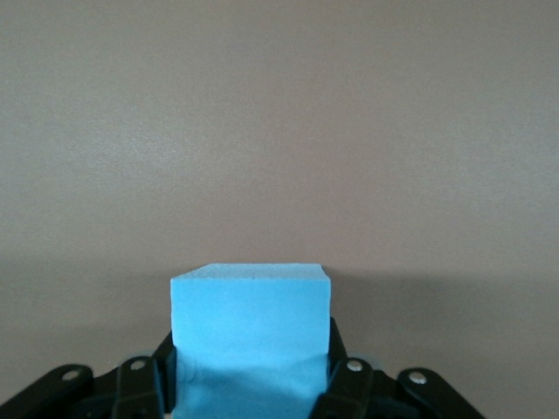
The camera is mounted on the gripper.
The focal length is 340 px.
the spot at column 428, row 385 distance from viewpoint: 10.2 centimeters
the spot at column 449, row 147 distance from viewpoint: 19.0 centimeters
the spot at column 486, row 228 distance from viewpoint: 18.9 centimeters
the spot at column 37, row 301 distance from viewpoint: 18.7 centimeters
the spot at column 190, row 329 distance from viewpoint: 12.0 centimeters
